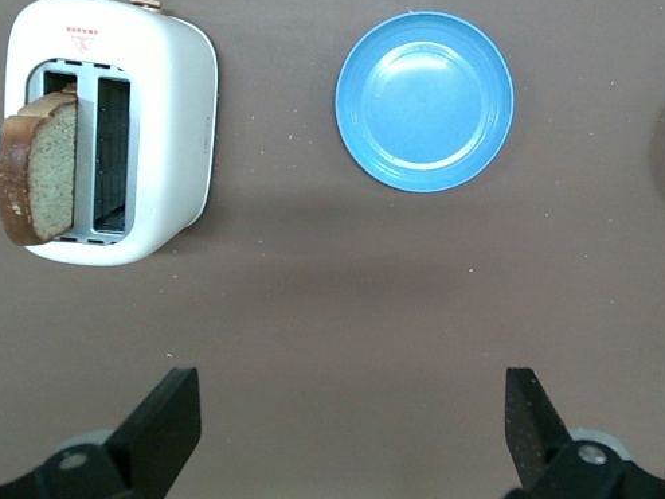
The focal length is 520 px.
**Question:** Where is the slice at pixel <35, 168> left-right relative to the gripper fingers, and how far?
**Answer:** left 23.9 cm

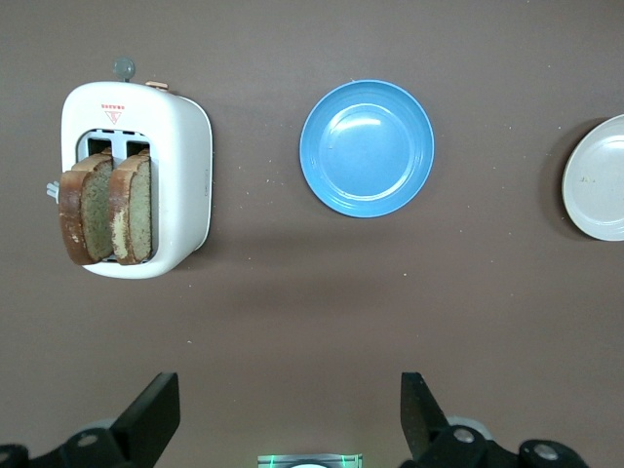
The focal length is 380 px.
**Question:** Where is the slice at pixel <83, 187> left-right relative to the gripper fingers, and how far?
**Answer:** left 21.1 cm

